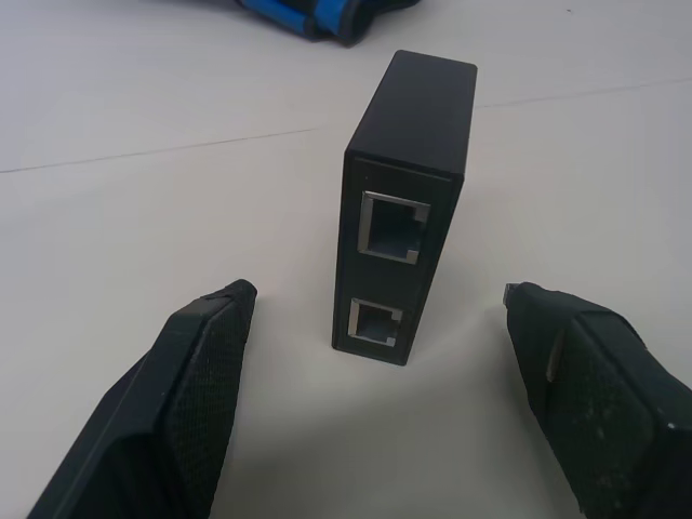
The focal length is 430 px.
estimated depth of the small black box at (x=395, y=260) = 7.7 centimetres
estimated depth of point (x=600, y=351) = 6.3 centimetres
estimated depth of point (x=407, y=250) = 7.5 centimetres
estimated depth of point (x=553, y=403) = 7.6 centimetres
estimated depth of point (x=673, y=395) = 5.6 centimetres
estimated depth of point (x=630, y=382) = 5.8 centimetres
